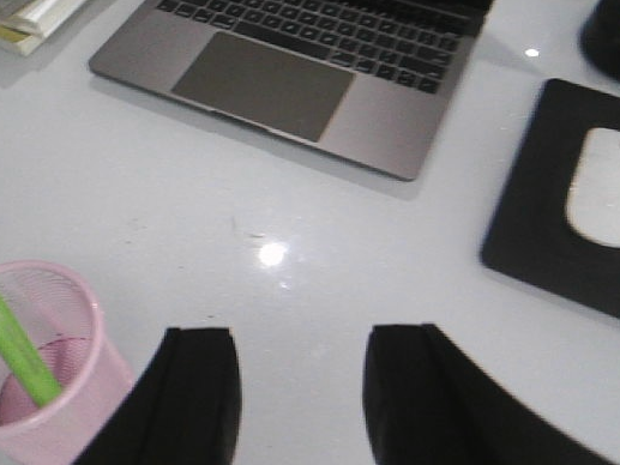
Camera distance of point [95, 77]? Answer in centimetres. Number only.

51.3

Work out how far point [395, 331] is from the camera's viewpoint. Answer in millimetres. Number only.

112

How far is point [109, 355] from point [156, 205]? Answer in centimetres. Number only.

15.5

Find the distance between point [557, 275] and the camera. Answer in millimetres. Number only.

425

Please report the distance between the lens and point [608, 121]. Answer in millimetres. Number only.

506

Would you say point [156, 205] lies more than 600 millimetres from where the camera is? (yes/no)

no

